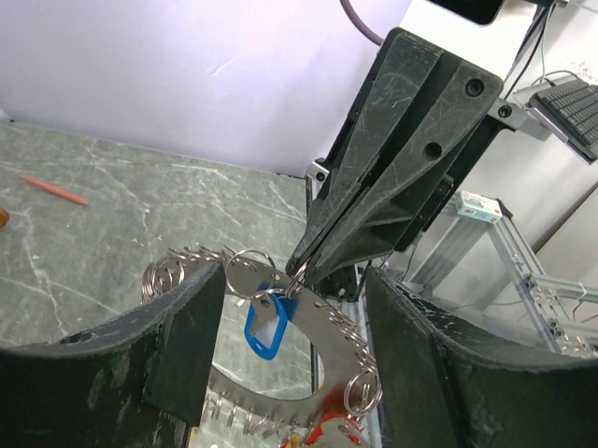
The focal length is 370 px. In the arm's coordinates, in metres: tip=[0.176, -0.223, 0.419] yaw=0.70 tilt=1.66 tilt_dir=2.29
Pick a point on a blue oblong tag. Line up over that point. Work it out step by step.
Blue oblong tag: pixel (264, 328)
Where the gripper would land: (301, 272)
Error right in the image ≈ -0.008 m
Error up in the image ≈ -0.003 m
Image right, in the arm's axes = (cos(yaw), sin(yaw)) = (cos(0.70), sin(0.70)) = (0.765, 0.644)
Image up, in the arm's axes = (-sin(yaw), cos(yaw)) = (-0.644, 0.765)
Move = error right * image right + error up * image up = -0.008 * (0.765, 0.644) + (-0.003) * (-0.644, 0.765) = (-0.004, -0.007) m
New position = tip + move = (0.176, -0.223) + (-0.004, -0.007) = (0.172, -0.230) m
Distance to move = sqrt((-0.004)^2 + (-0.007)^2) = 0.008 m
Lined up before moving (within 0.02 m)? 0.008 < 0.02, so yes
